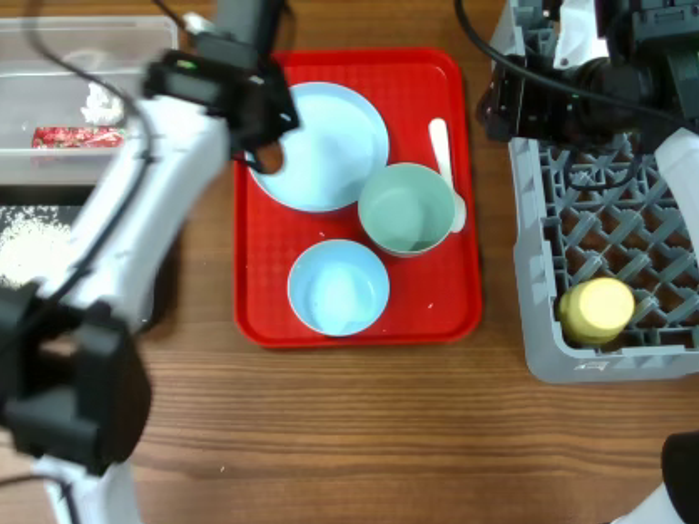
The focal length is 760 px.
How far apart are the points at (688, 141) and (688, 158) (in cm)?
1.0
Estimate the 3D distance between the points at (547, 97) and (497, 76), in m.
0.047
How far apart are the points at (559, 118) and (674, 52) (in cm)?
15.6
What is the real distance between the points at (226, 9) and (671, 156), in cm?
36.0
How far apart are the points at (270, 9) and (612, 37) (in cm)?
27.5
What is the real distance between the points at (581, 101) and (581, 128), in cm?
2.3
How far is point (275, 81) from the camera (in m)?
0.742
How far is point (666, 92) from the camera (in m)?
0.455
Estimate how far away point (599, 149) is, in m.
0.647
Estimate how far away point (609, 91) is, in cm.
49.5
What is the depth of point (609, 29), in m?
0.529
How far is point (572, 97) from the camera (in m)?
0.582
